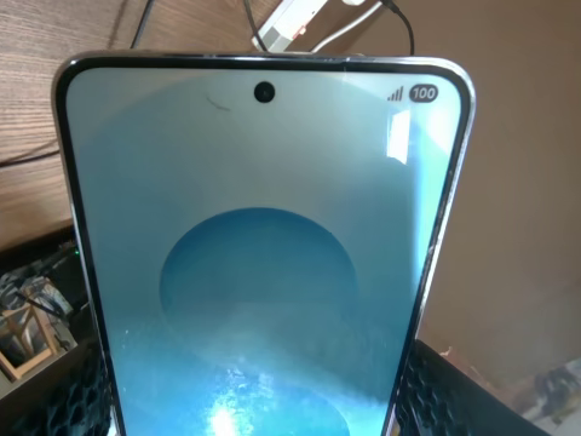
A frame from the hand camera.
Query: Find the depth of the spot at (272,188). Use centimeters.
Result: It's roughly 7.3 cm from the lens.
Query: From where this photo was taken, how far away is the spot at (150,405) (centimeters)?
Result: 9.3 cm or so.
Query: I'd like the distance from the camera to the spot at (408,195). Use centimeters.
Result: Its depth is about 7.5 cm.
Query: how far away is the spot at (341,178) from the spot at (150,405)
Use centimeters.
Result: Best guess: 7.1 cm.
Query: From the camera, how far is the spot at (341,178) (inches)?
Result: About 2.9 in from the camera.
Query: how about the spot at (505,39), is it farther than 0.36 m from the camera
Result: yes
